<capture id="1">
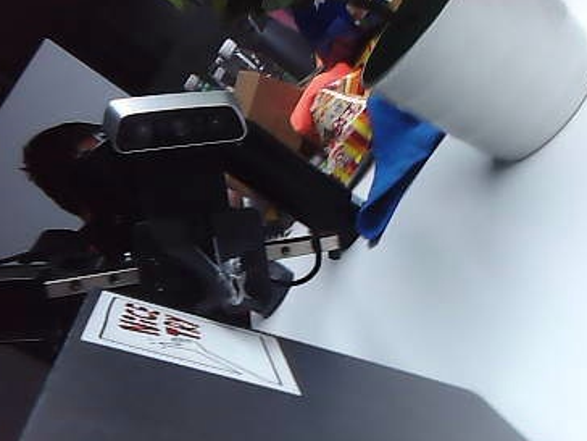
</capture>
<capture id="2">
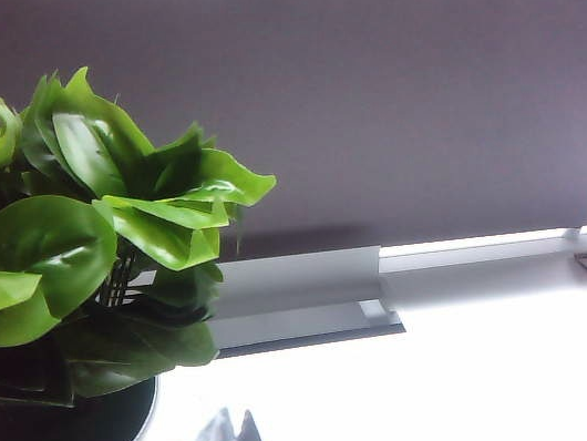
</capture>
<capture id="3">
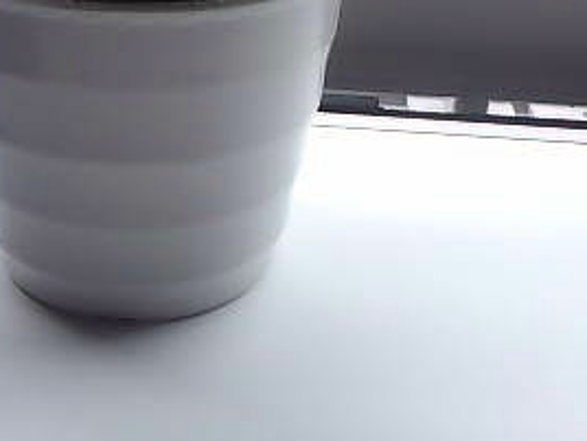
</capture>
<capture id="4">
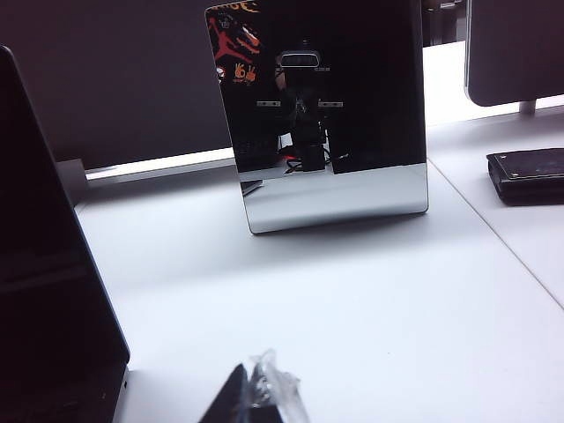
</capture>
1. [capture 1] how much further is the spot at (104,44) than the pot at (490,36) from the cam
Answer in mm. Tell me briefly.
That's about 2896 millimetres.
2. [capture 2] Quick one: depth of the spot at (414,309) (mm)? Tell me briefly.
605 millimetres.
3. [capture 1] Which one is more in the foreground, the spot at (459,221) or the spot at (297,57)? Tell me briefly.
That would be the spot at (459,221).
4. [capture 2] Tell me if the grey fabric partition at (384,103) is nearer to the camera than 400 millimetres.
No
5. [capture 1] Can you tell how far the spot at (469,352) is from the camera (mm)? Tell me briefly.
Somewhere near 459 millimetres.
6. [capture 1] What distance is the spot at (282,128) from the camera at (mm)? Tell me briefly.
The depth is 916 millimetres.
